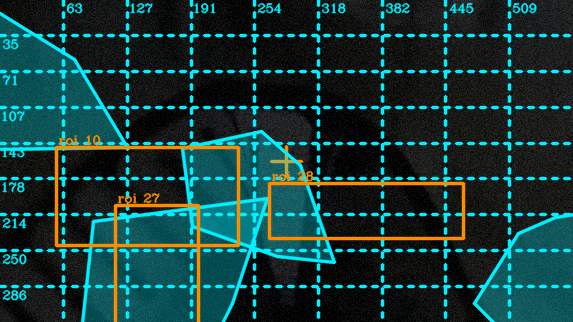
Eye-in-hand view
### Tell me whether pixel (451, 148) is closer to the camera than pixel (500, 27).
yes

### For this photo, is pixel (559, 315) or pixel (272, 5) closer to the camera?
pixel (559, 315)

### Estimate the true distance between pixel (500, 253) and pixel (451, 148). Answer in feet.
1.4

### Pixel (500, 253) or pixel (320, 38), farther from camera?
pixel (320, 38)

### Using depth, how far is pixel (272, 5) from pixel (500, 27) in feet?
2.9

